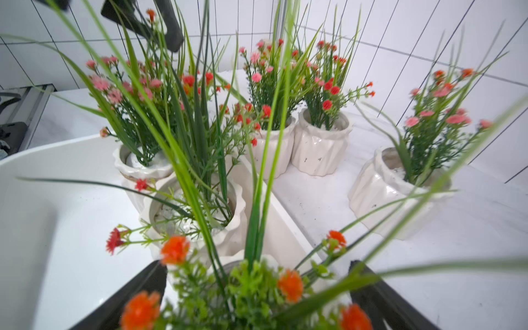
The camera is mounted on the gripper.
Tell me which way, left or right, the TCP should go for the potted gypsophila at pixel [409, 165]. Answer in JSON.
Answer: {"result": "right"}
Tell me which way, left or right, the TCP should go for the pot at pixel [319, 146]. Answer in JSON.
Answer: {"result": "right"}
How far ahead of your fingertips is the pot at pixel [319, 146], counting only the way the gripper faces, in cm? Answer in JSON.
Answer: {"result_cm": 19.8}
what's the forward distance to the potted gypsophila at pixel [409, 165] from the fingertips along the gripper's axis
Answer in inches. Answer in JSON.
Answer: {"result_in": 4.8}
